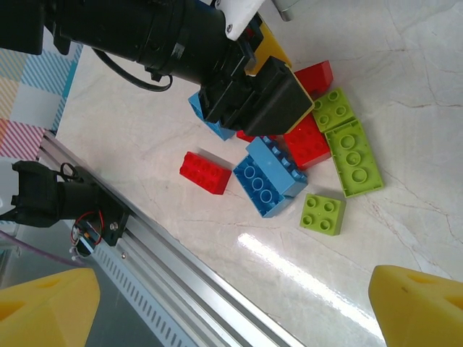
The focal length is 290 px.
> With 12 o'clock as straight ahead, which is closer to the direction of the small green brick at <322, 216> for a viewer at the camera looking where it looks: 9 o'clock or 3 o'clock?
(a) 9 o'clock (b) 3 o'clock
(b)
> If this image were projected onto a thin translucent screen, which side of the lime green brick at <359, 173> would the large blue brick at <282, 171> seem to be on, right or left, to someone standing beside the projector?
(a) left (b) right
(a)
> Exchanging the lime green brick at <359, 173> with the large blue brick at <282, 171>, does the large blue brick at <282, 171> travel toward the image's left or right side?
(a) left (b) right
(b)
